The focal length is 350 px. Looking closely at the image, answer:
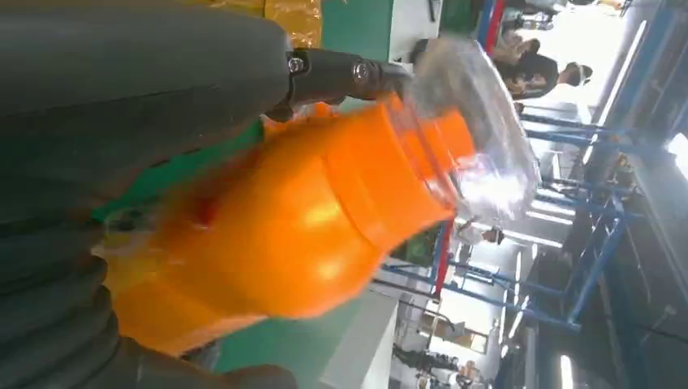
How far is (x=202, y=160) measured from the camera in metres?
0.351
